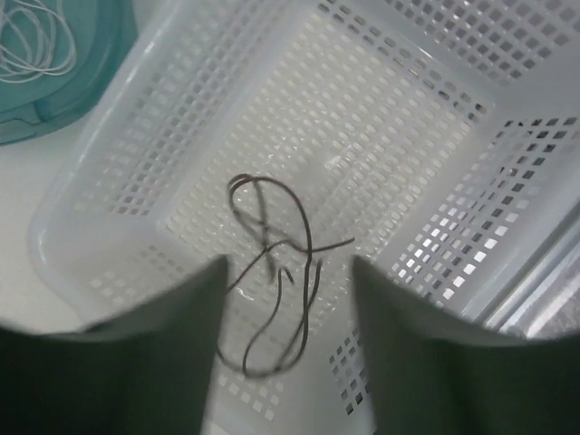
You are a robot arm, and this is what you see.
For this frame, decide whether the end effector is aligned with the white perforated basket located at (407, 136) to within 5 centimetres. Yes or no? no
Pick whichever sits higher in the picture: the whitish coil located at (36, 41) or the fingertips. the whitish coil located at (36, 41)
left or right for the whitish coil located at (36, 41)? left
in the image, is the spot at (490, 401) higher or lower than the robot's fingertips lower
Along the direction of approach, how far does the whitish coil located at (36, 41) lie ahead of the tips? 25.4 centimetres
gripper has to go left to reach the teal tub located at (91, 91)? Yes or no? yes
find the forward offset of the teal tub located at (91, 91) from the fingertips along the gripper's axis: 15.5 centimetres
